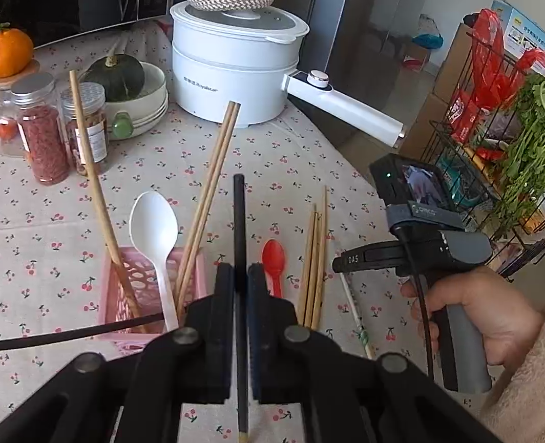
- Tell me if the spot at pixel x=93, y=316 is farther away than the spot at pixel x=344, y=110.
- no
- What's the spatial distance between the spot at pixel x=87, y=232 and the spot at pixel x=11, y=371?
- 18.7 centimetres
- So is the spot at pixel x=417, y=102 further from the camera than 400 centimetres, would you say?
- no
- Check whether the distance from the camera to the spot at pixel x=87, y=232 is below 15 centimetres.
- no
- Which is nearest the camera out of the spot at pixel x=260, y=139 and the spot at pixel x=11, y=371?
- the spot at pixel x=11, y=371
- What is the depth value of the spot at pixel x=112, y=299?
- 20.3 centimetres
